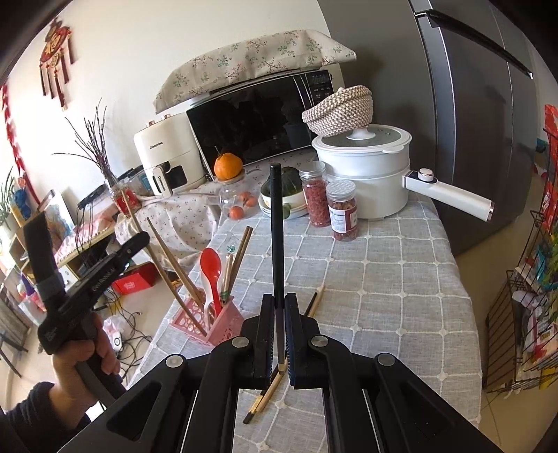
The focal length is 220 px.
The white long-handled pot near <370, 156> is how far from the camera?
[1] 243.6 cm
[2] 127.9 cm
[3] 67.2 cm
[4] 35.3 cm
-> [4]
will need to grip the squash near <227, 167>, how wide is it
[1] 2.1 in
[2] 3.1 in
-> [2]
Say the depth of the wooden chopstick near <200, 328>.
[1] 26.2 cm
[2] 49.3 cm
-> [1]
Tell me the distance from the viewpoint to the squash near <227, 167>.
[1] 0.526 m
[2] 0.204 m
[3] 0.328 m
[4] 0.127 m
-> [1]
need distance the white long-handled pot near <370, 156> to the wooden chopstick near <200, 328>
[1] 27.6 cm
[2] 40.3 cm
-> [2]
